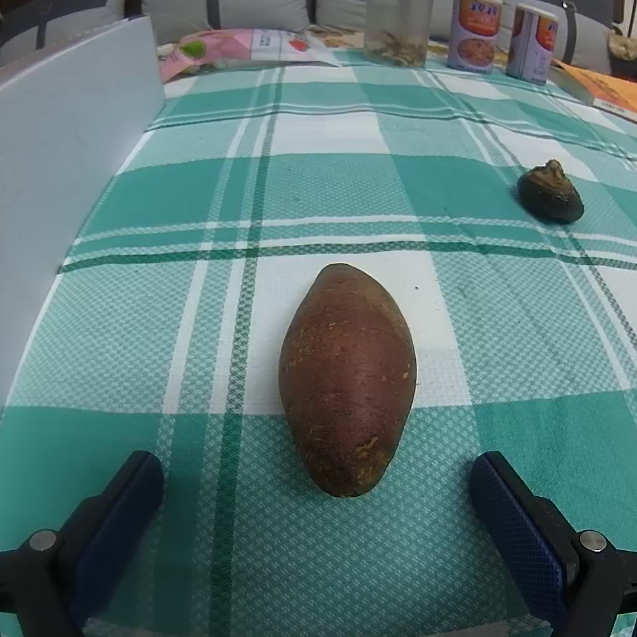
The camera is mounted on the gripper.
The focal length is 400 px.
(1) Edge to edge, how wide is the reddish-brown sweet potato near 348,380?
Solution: 3.8 centimetres.
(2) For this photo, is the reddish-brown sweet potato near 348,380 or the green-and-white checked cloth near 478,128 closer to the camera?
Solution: The reddish-brown sweet potato.
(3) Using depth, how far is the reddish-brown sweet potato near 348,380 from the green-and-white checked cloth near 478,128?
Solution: 28.1 centimetres.
